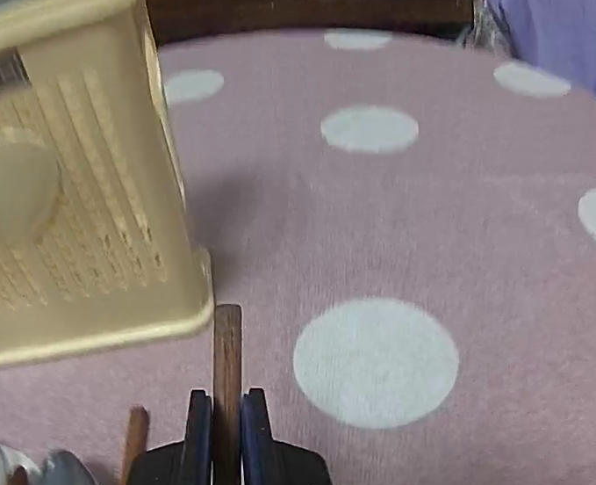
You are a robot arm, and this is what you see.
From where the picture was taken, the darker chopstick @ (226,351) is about 134 mm away.
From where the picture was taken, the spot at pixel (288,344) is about 237 mm away.
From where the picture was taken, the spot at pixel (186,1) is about 742 mm away.
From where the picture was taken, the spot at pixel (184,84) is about 483 mm away.
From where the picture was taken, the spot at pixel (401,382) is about 215 mm away.
